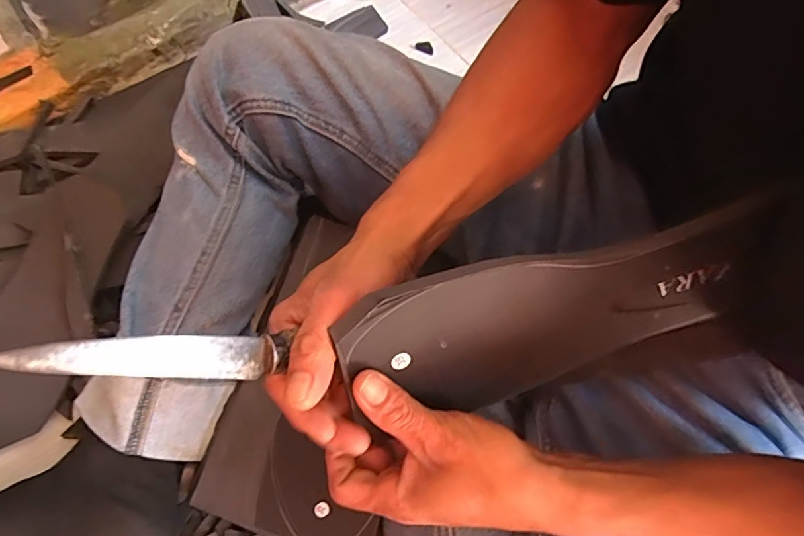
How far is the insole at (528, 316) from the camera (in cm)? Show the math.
Opposite edges: (334, 347), (747, 245)
Actual size ≈ 23.7 cm
Apparent size = √((747 − 334)² + (347 − 245)²) = 425 px
Focal length ≈ 500 px
Distance = focal length × actual size ÷ apparent size = 500 × 23.7 ÷ 425 = 27.9 cm
